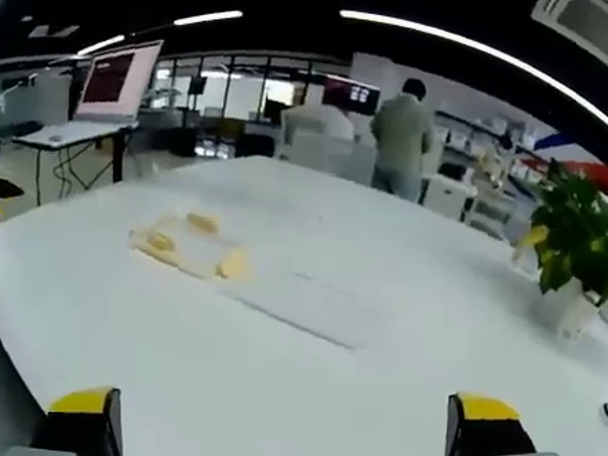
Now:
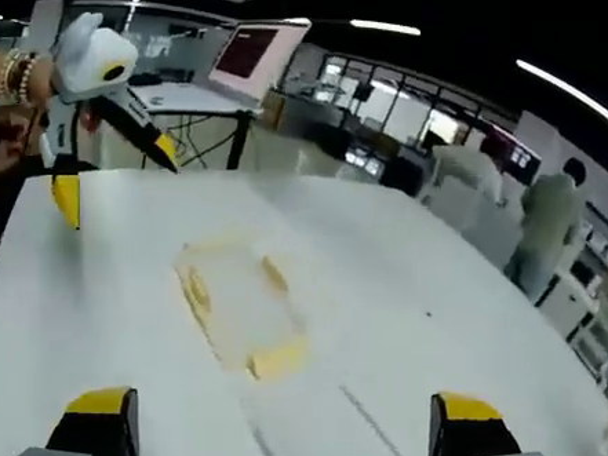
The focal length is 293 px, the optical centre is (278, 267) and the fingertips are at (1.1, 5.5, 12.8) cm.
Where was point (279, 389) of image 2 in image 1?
[244, 278]
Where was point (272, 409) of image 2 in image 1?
[249, 292]
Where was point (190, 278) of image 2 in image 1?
[150, 240]
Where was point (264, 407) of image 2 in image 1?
[241, 293]
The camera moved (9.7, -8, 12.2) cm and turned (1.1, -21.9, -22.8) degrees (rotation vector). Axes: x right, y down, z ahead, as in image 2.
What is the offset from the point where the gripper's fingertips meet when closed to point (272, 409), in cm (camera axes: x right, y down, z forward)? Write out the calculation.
In image 1: (249, 292)
Lens distortion: too large to triangulate
Estimated depth: about 23.8 cm
Right of the camera: about -0.5 cm
Down from the camera: about 12.6 cm
From the fingertips = (right, down, depth) - fingertips = (-0.5, 12.6, 23.8) - (1.1, 5.5, 12.8) = (-1.6, 7.1, 11.0) cm
Between the fingers? no
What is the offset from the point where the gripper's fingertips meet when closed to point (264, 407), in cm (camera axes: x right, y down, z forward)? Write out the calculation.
In image 1: (241, 293)
Lens distortion: too large to triangulate
Estimated depth: about 23.7 cm
Right of the camera: about -1.3 cm
Down from the camera: about 12.3 cm
From the fingertips = (right, down, depth) - fingertips = (-1.3, 12.3, 23.7) - (1.1, 5.5, 12.8) = (-2.4, 6.8, 10.9) cm
Between the fingers? no
